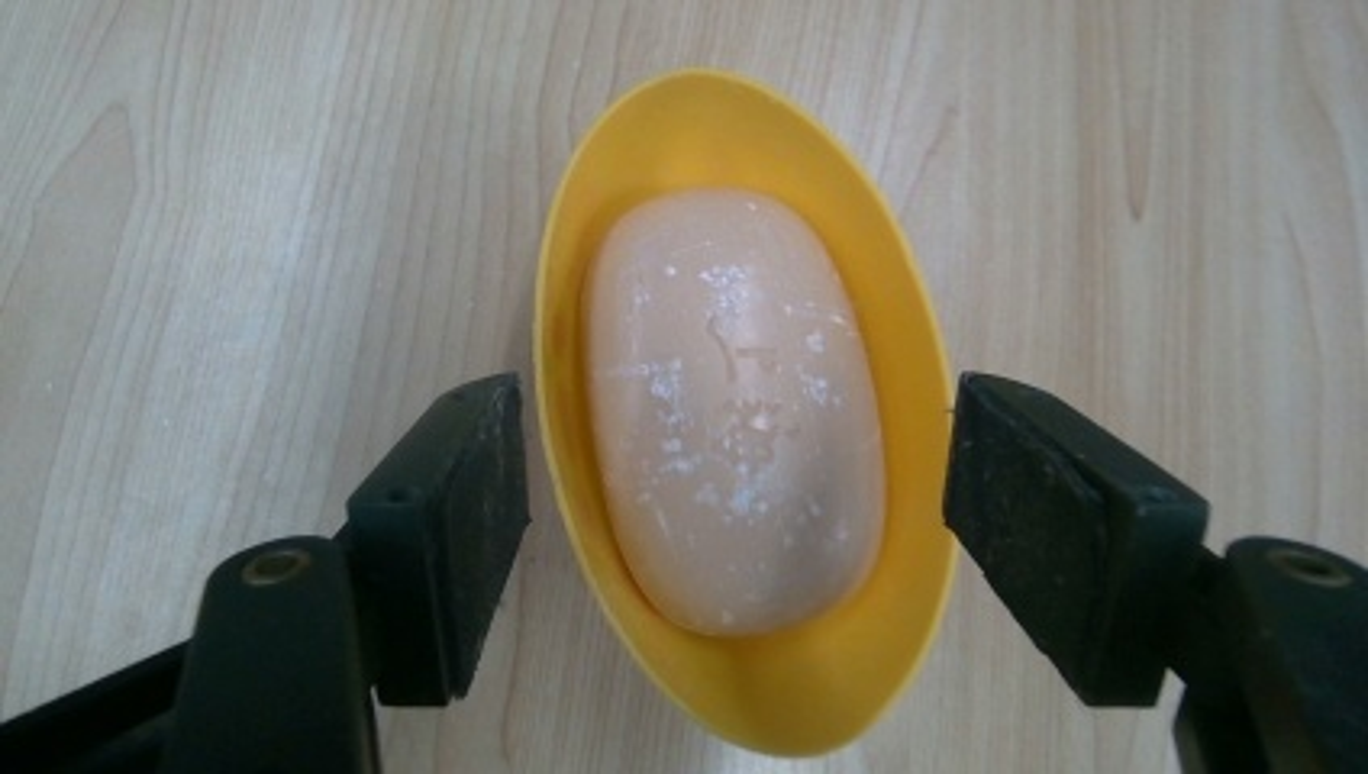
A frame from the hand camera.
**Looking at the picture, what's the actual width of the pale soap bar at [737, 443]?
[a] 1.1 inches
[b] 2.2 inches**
b

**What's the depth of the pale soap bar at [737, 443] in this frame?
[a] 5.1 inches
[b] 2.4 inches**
a

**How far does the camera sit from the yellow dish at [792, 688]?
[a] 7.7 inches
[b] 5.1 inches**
b

